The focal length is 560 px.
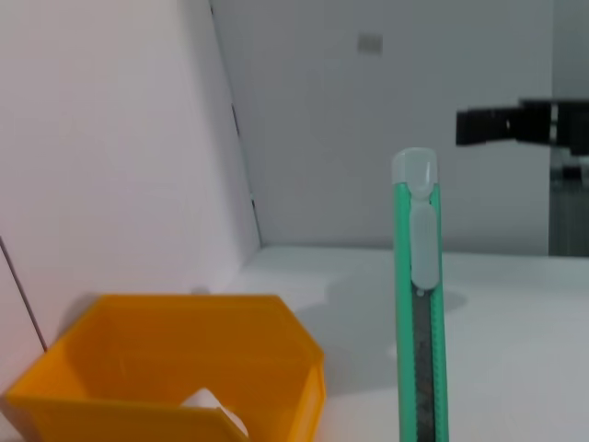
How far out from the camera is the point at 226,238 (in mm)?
762

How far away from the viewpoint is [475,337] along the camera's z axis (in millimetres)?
588

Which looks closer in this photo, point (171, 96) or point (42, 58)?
point (42, 58)

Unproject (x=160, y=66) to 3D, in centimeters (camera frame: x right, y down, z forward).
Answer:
(-14.0, -17.2, 62.1)

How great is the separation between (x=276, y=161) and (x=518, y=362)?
409mm

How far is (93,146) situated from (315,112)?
1.020 feet

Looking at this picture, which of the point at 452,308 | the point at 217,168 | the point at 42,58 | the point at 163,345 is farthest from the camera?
the point at 217,168

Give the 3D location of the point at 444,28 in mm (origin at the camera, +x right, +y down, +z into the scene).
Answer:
(177, -221, 641)

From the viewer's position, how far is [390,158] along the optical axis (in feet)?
2.407

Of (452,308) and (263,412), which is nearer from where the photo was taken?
(263,412)

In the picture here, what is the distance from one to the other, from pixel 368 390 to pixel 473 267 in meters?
0.246

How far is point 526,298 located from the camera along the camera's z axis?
632 mm

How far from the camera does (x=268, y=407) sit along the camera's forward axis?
52.0 centimetres

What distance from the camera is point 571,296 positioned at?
62.2 centimetres

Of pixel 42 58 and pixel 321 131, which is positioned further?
pixel 321 131

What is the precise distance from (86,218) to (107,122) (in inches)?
3.83

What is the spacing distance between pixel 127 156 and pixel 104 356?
0.655ft

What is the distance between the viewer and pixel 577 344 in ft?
1.819

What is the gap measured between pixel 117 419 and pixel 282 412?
0.160 m

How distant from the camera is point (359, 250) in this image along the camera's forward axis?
31.11 inches

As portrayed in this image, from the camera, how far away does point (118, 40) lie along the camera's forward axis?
55.9 centimetres

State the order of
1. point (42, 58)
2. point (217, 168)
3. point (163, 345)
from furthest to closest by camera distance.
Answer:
point (217, 168), point (163, 345), point (42, 58)

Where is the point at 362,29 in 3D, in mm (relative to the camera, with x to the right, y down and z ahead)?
(88, -231, 671)
